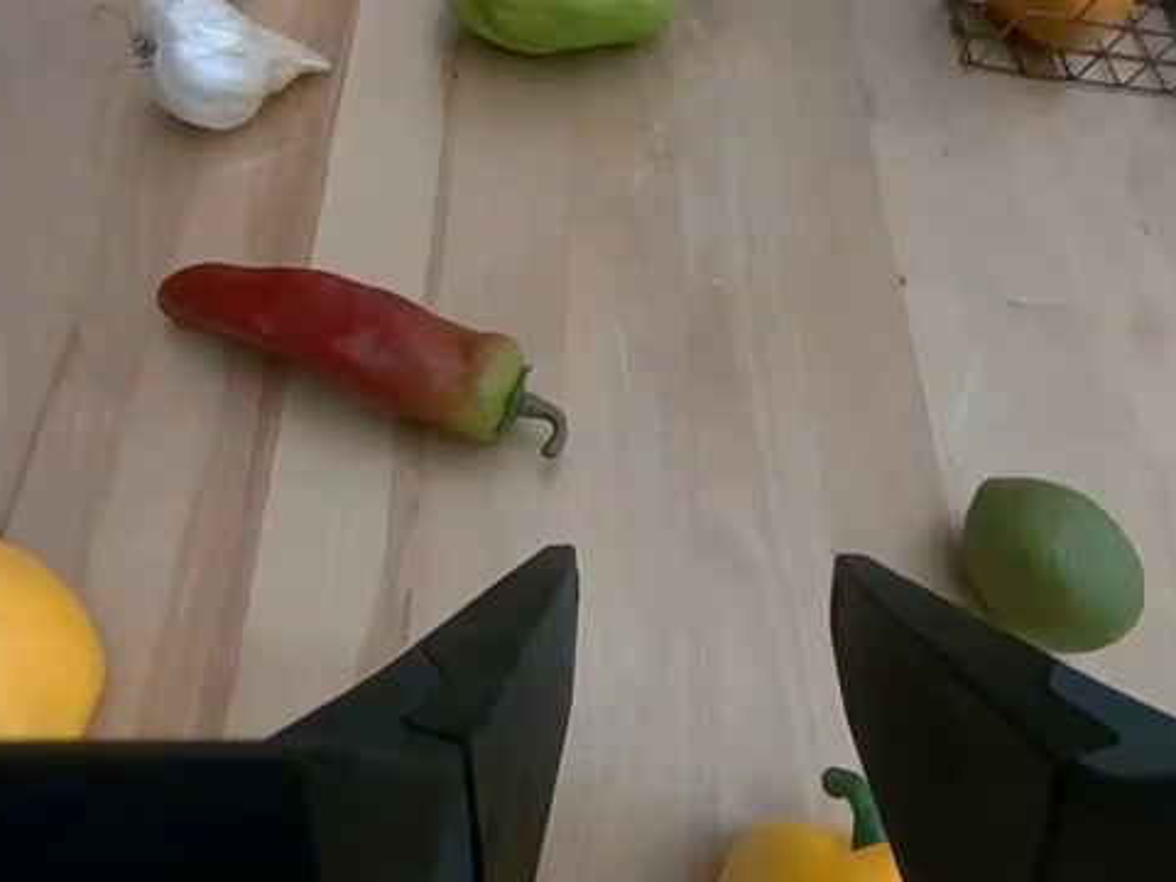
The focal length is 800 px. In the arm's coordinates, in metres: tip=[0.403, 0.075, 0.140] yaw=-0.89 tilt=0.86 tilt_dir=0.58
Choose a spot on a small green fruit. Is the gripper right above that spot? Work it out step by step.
Small green fruit: pixel (1052, 559)
Spot straight below the gripper: (625, 738)
Gap right in the picture: about 0.129 m
Gap up in the picture: about 0.049 m
Picture right, in the arm's axes = (cos(yaw), sin(yaw)) = (cos(-0.89), sin(-0.89)) = (0.629, -0.777)
Picture up, in the arm's axes = (-sin(yaw), cos(yaw)) = (0.777, 0.629)
Move = gap right * picture right + gap up * picture up = 0.129 * (0.629, -0.777) + 0.049 * (0.777, 0.629) = (0.119, -0.069) m
Target = tip + move = (0.403, 0.075) + (0.119, -0.069) = (0.522, 0.006) m
Length of the move = sqrt(0.119^2 + (-0.069)^2) = 0.138 m
Lined up (within 0.02 m)? 0.138 >= 0.02, so no
